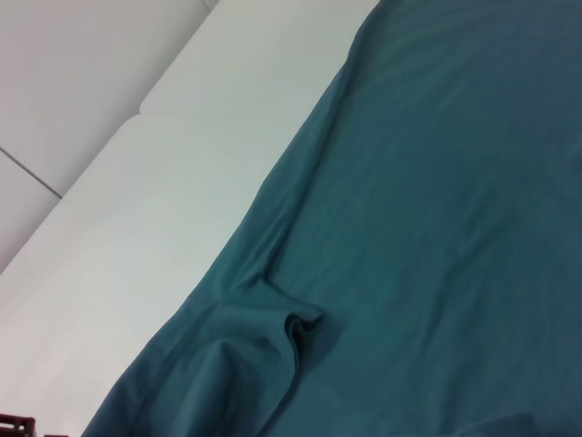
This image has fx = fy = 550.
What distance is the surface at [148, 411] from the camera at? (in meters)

Approximately 0.414 m.

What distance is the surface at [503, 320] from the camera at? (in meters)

Approximately 0.324 m.

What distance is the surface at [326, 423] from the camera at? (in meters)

Approximately 0.341 m.

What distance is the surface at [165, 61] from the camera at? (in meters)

Approximately 0.855 m.

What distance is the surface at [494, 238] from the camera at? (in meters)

Approximately 0.362 m.

